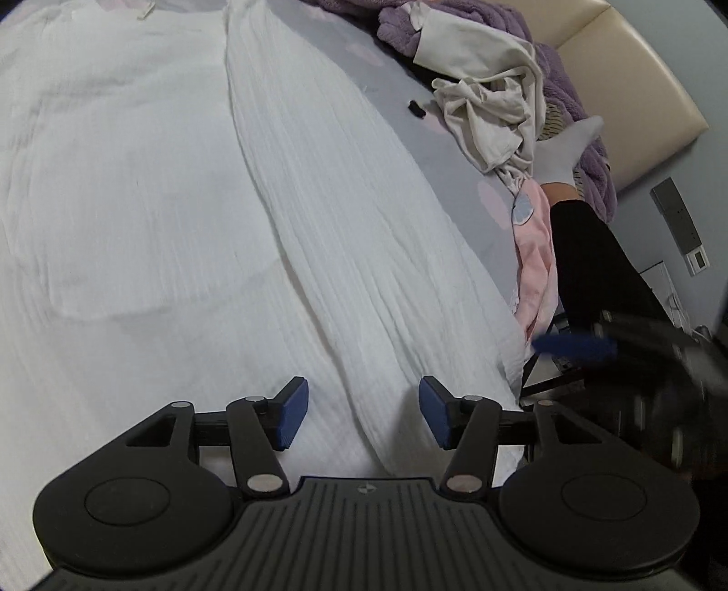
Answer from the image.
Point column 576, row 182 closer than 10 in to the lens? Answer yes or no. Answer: no
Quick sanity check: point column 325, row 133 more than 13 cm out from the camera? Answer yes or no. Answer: yes
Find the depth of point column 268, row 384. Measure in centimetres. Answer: 14.9 cm
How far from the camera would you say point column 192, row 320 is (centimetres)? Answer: 14.1 cm
